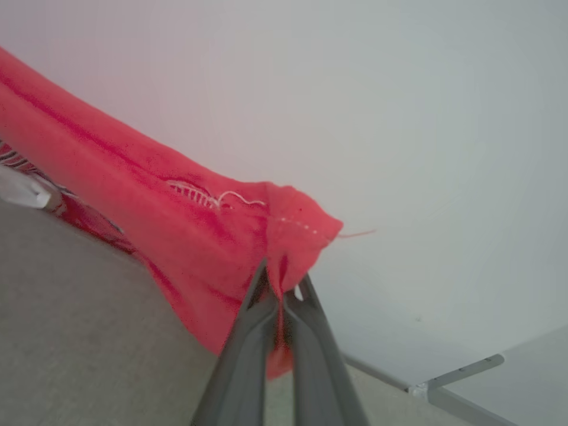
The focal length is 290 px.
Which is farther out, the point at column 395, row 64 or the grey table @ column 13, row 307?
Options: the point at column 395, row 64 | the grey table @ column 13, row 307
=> the point at column 395, row 64
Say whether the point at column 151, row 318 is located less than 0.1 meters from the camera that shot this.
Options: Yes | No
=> No
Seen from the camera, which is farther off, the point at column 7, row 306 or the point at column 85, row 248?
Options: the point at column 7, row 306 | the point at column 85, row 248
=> the point at column 85, row 248
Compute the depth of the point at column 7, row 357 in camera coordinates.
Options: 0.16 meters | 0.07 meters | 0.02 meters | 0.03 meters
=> 0.16 meters
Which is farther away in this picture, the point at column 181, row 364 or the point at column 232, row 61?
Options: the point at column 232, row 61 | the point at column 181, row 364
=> the point at column 232, row 61
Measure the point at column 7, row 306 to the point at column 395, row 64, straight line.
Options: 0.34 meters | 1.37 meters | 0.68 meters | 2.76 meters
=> 0.34 meters
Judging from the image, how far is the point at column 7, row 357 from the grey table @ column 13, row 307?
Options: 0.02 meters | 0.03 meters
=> 0.03 meters
